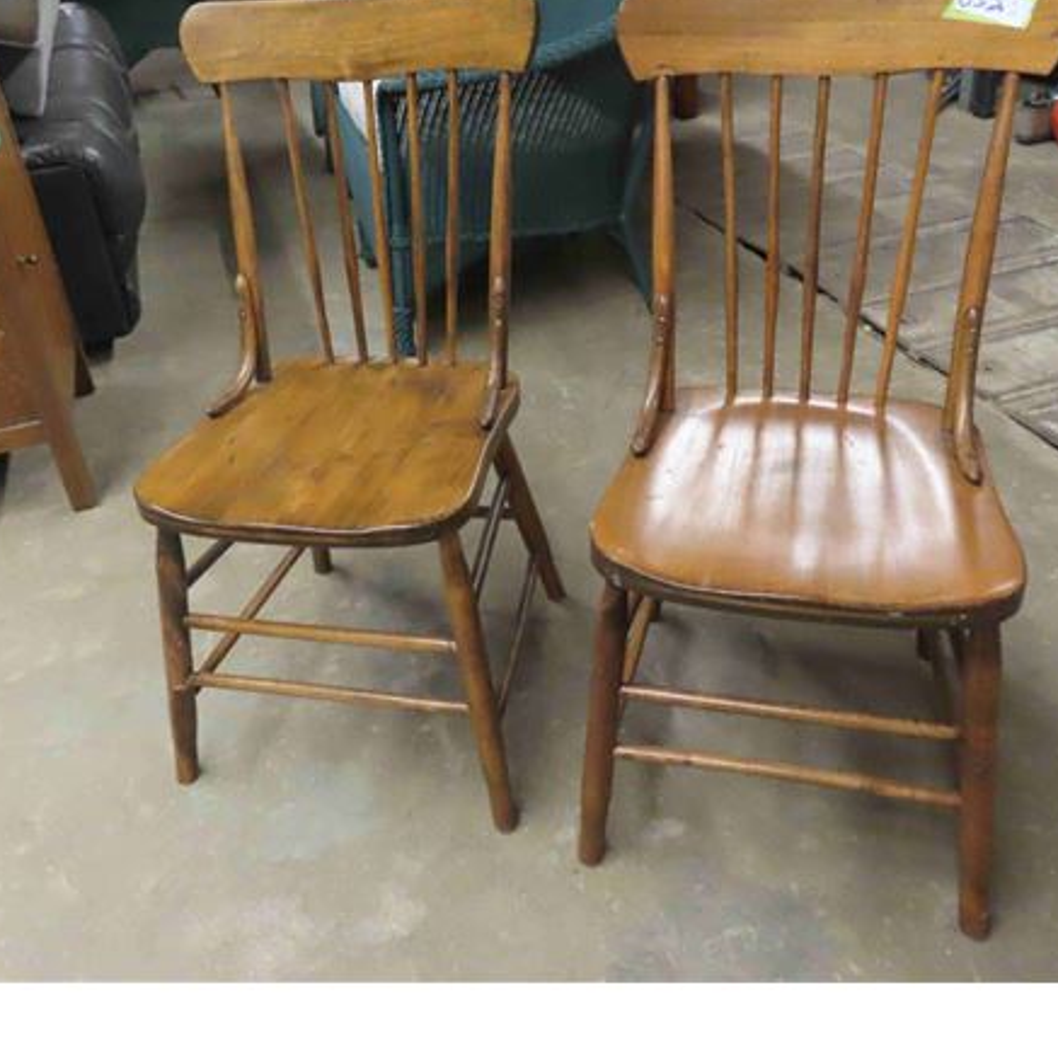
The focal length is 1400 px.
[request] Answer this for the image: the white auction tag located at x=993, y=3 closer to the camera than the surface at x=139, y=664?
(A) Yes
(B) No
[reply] A
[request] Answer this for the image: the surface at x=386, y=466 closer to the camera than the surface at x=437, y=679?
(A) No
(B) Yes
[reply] B
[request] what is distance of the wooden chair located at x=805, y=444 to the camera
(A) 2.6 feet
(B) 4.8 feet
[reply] B
